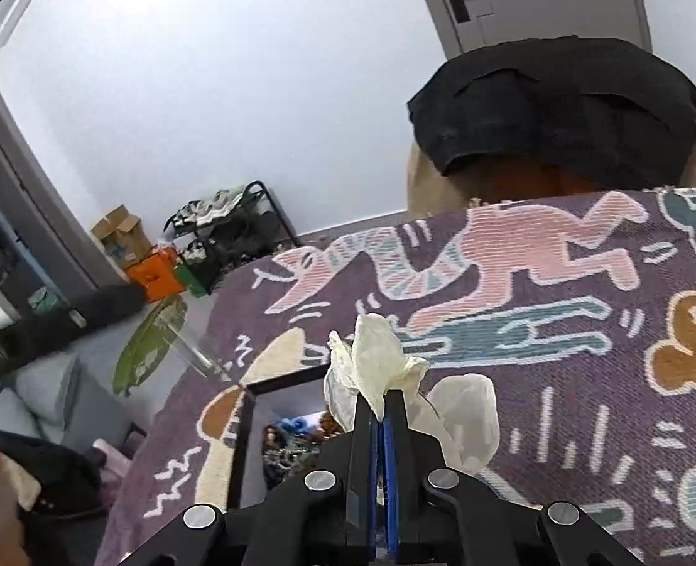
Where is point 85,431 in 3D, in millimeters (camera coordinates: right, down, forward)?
(-1070, 573, 1211)

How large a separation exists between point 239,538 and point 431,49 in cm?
163.5

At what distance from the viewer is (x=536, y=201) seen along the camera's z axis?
1.221ft

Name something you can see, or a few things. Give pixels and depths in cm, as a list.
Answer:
- tray (250, 413): 30.0 cm
- crumpled cream pouch (375, 357): 14.0 cm
- beads (294, 438): 30.1 cm

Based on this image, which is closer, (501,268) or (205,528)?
(205,528)

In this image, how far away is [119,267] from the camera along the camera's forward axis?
242.6 centimetres

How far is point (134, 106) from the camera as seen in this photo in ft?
5.598

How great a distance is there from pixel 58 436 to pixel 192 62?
1717mm

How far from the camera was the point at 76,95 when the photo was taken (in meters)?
1.674

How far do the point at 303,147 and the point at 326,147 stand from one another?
0.379 feet

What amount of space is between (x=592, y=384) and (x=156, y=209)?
2433mm

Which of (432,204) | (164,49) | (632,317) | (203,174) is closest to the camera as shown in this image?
(632,317)

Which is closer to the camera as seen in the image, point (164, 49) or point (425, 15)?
point (425, 15)

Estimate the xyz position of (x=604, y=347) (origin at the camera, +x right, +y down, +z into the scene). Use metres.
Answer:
(0.204, 0.049, 0.257)

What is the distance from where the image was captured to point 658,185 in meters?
0.394

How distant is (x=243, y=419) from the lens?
0.951 feet

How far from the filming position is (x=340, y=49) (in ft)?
4.578

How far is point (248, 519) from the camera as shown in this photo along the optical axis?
0.069 meters
